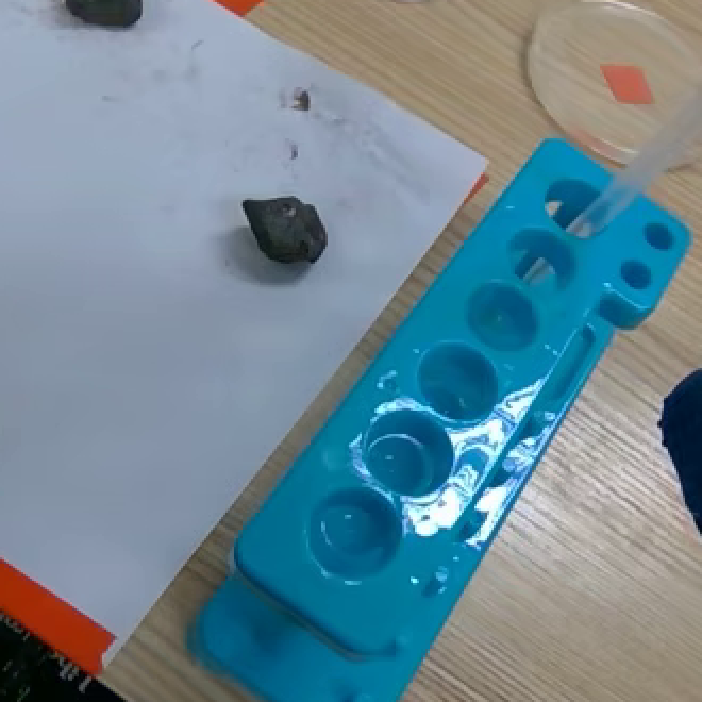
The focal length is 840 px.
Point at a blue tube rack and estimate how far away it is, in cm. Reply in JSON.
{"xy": [360, 556], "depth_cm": 17.3}
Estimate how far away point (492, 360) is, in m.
0.197
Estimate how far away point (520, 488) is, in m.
0.203
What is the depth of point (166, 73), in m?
0.301
